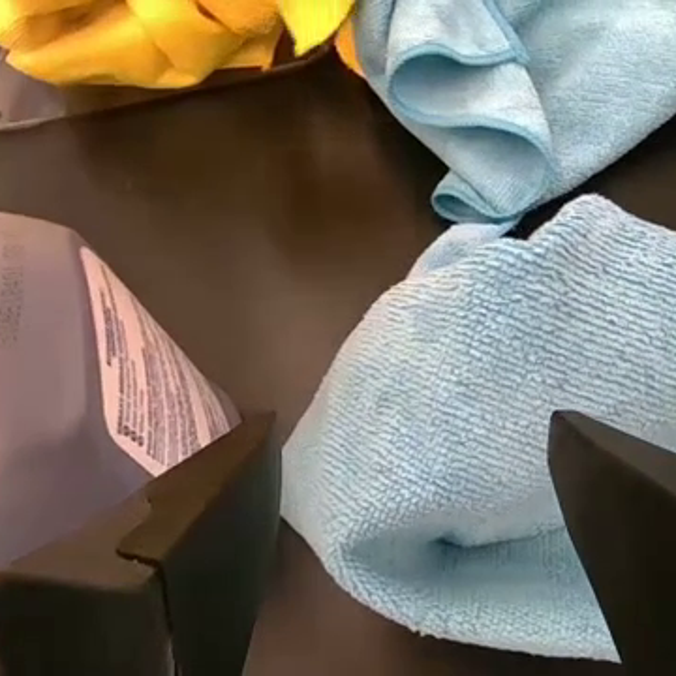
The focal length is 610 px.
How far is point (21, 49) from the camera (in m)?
0.319
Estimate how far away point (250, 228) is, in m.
0.304
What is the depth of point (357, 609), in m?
0.214
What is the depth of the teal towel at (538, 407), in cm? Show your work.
Actual span ≈ 12.8 cm
Edges: (402, 623), (654, 225)
Span in pixels = sqrt((654 - 402)^2 + (623 - 225)^2) = 471 px
Depth = focal length * actual span / span in pixels = 610 * 12.8 / 471 = 16.6 cm
